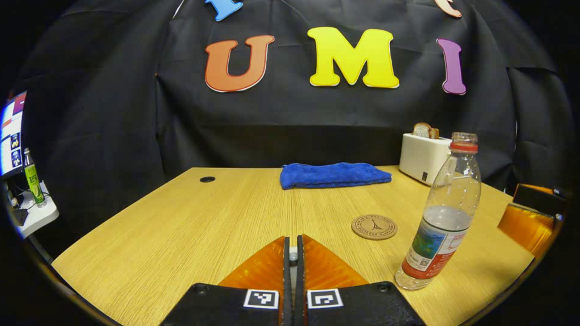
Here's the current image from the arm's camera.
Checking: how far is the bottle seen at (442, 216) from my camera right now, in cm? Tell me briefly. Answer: The depth of the bottle seen at (442, 216) is 12.5 cm.
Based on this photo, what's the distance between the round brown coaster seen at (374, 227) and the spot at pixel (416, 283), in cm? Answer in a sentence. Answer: The 3D distance between the round brown coaster seen at (374, 227) and the spot at pixel (416, 283) comes to 18.3 cm.
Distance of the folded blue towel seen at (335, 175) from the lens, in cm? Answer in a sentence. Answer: The z-distance from the camera to the folded blue towel seen at (335, 175) is 55.5 cm.
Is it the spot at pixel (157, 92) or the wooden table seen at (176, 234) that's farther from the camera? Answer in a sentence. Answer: Between the spot at pixel (157, 92) and the wooden table seen at (176, 234), the more distant from the lens is the spot at pixel (157, 92).
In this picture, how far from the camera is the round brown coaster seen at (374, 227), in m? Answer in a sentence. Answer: The round brown coaster seen at (374, 227) lies at roughly 0.322 m from the camera.
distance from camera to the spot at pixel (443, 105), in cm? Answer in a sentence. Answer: Along the camera's viewing axis, the spot at pixel (443, 105) is 57.9 cm out.
